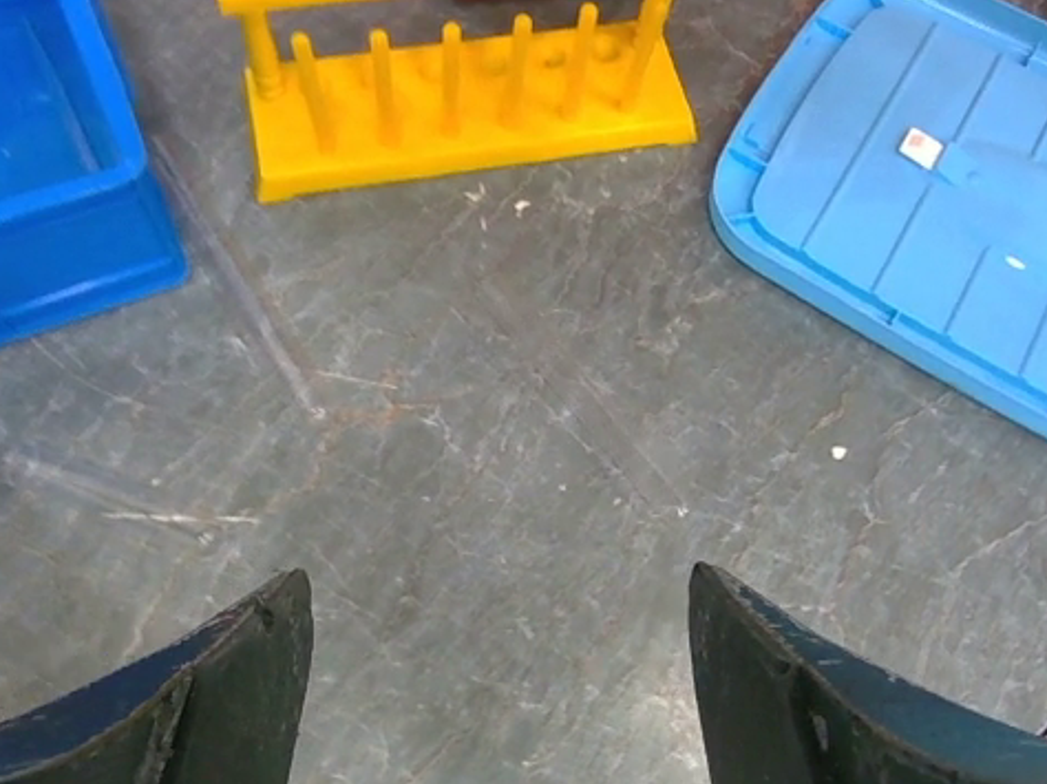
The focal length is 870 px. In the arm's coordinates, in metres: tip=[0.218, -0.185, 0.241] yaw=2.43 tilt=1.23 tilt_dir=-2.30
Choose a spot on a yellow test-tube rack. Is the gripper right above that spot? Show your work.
Yellow test-tube rack: pixel (478, 138)
Spot straight below the gripper: (478, 724)
Gap right in the picture ≈ -0.003 m
Gap up in the picture ≈ 0.291 m
Picture right, in the arm's axes = (cos(yaw), sin(yaw)) = (cos(2.43), sin(2.43)) = (-0.757, 0.653)
Picture up, in the arm's axes = (-sin(yaw), cos(yaw)) = (-0.653, -0.757)
Move = gap right × picture right + gap up × picture up = -0.003 × (-0.757, 0.653) + 0.291 × (-0.653, -0.757) = (-0.188, -0.222) m
New position = tip + move = (0.218, -0.185) + (-0.188, -0.222) = (0.030, -0.407) m
Distance to move = √((-0.188)² + (-0.222)²) = 0.291 m
Lined up (within 0.02 m)? 0.291 ≥ 0.02, so no
